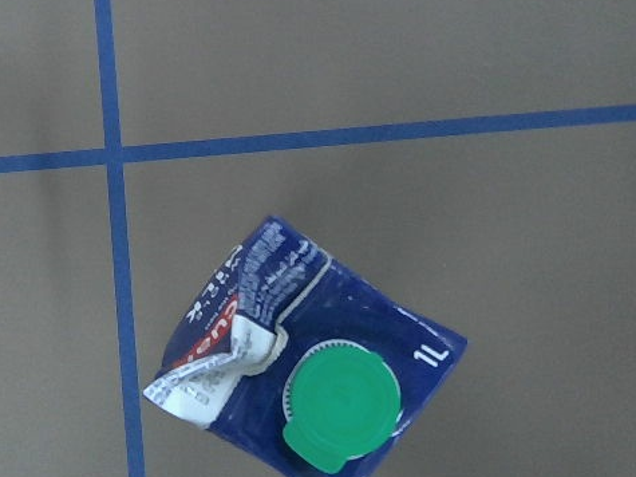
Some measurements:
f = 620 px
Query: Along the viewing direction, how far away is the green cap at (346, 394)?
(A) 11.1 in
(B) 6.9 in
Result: B
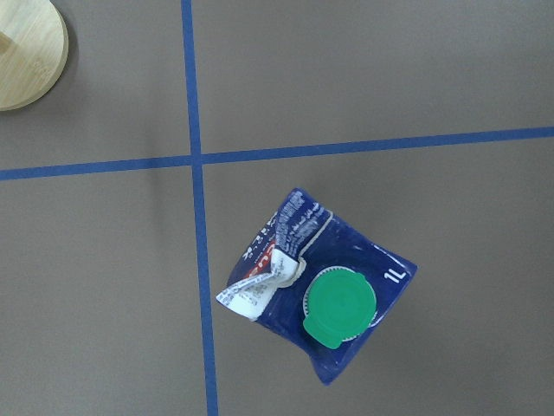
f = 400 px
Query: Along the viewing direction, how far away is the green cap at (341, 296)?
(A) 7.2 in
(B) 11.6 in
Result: A
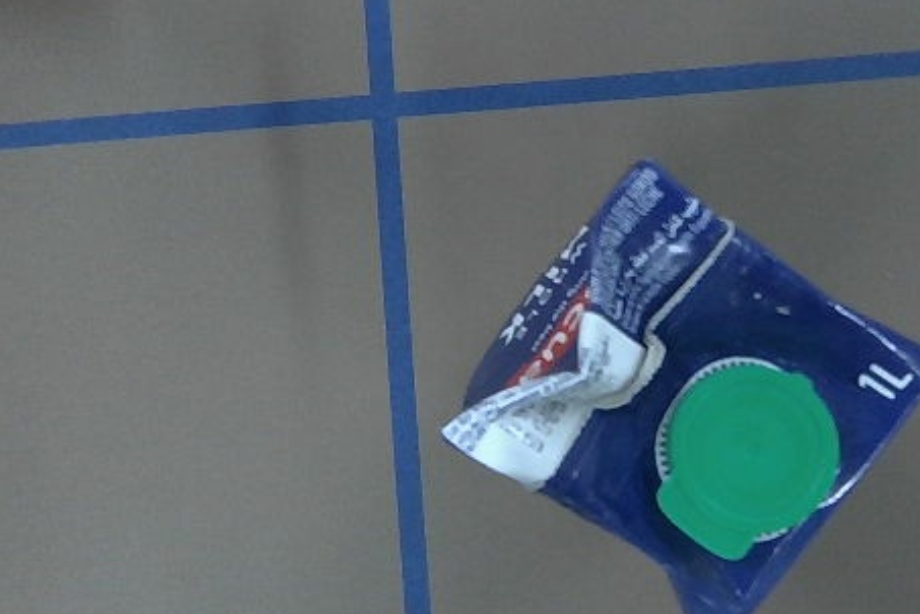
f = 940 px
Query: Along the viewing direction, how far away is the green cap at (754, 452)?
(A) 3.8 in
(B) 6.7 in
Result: B
